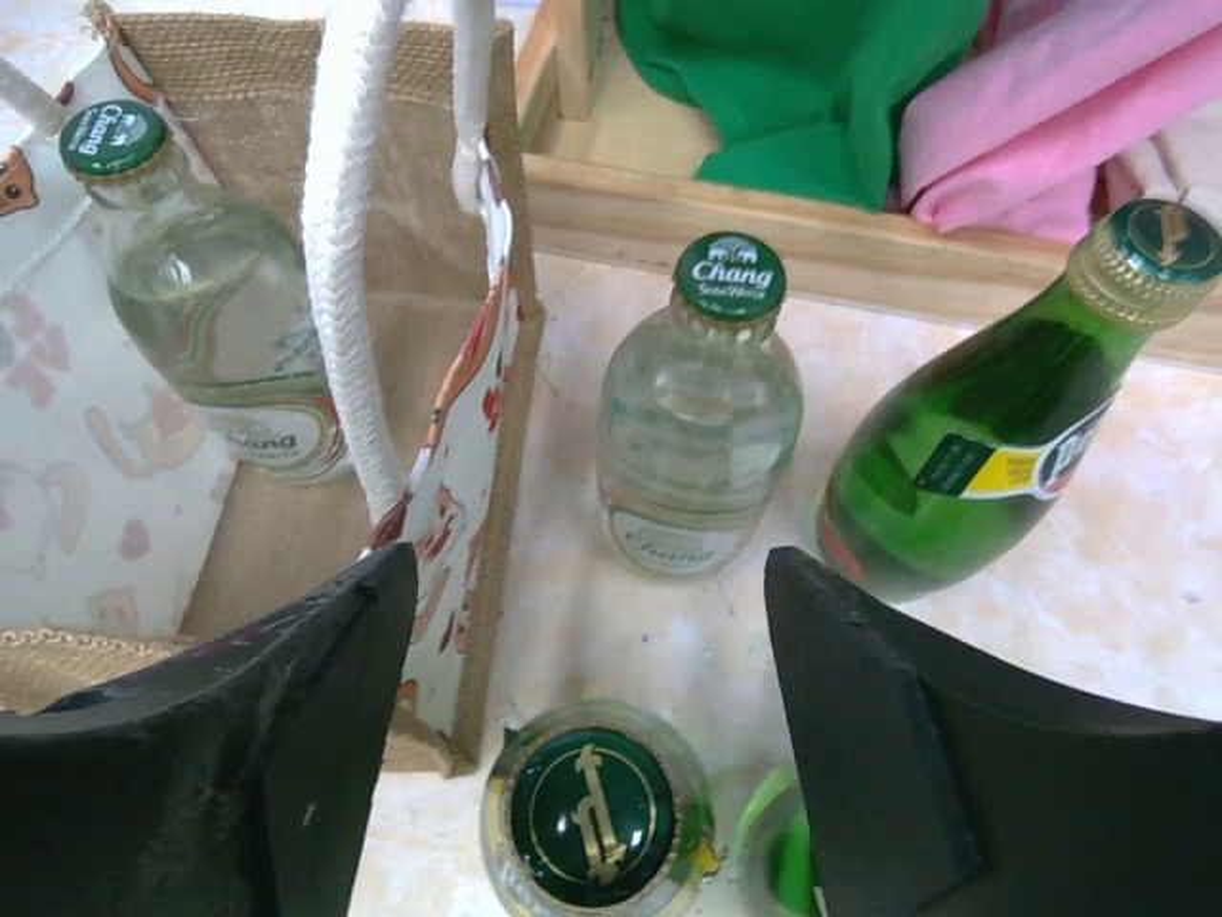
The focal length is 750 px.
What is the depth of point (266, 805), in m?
0.086
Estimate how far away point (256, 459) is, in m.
0.299
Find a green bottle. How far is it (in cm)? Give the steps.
Position in the image: (961, 459)
Edges: (966, 341), (1082, 457)
Span in the image = sqrt((1082 - 966)^2 + (457 - 341)^2) = 164 px
True span: about 4.6 cm
Distance = focal length * true span / span in the image = 750 * 4.6 / 164 = 21.0 cm
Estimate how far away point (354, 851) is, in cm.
11.5
